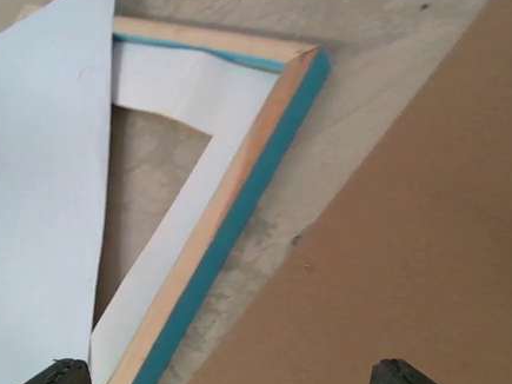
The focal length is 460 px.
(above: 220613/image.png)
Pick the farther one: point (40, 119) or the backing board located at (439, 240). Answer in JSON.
{"answer": "point (40, 119)"}

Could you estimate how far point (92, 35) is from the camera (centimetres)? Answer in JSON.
{"answer_cm": 37.3}

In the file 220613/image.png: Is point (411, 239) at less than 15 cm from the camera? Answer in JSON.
{"answer": false}

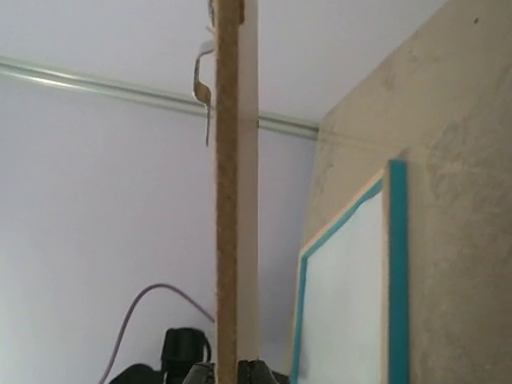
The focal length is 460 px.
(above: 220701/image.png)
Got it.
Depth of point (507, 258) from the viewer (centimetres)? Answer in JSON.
{"answer_cm": 33.5}

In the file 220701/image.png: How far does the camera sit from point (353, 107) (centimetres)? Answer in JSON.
{"answer_cm": 75.6}

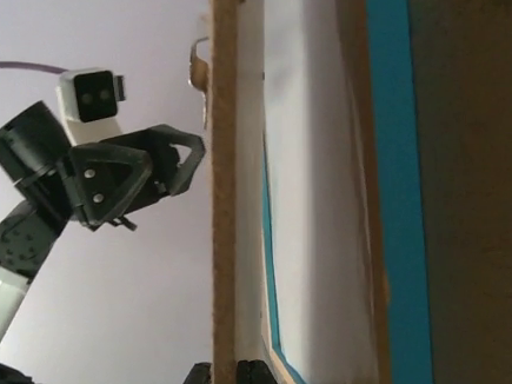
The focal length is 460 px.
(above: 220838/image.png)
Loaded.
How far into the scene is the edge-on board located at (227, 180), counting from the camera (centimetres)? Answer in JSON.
{"answer_cm": 6.8}

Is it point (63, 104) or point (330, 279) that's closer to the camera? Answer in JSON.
{"answer": "point (330, 279)"}

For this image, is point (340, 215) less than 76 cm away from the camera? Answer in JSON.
{"answer": true}

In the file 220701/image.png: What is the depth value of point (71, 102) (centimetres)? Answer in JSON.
{"answer_cm": 90.0}

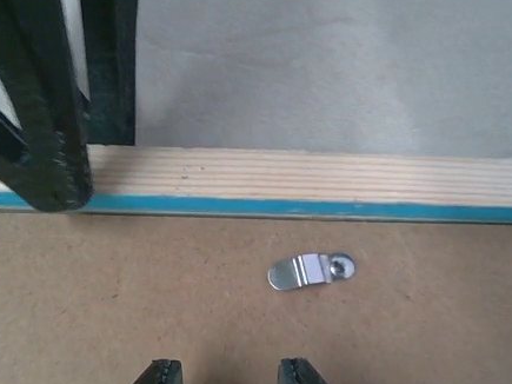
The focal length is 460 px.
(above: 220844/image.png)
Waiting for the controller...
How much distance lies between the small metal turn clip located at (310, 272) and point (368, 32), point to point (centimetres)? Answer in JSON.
{"answer_cm": 9.9}

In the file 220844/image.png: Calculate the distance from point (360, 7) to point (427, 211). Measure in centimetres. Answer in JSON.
{"answer_cm": 9.1}

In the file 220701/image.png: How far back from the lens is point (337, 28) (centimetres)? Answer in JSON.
{"answer_cm": 59.9}

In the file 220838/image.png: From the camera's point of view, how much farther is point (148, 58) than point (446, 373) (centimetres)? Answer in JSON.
{"answer_cm": 59.9}

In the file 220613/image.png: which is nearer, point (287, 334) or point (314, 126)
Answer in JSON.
{"answer": "point (287, 334)"}

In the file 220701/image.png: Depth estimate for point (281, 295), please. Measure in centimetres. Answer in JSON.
{"answer_cm": 92.0}

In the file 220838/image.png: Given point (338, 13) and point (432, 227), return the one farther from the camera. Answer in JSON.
{"answer": "point (338, 13)"}

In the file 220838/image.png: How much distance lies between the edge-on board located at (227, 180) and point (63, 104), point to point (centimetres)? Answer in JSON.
{"answer_cm": 37.6}

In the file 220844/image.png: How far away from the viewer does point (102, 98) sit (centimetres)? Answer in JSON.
{"answer_cm": 11.5}

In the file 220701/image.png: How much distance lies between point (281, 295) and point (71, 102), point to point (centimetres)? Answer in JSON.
{"answer_cm": 56.4}

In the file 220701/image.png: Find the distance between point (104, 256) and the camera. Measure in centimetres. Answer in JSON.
{"answer_cm": 87.6}

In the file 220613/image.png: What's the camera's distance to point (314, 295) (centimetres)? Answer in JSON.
{"answer_cm": 22.3}

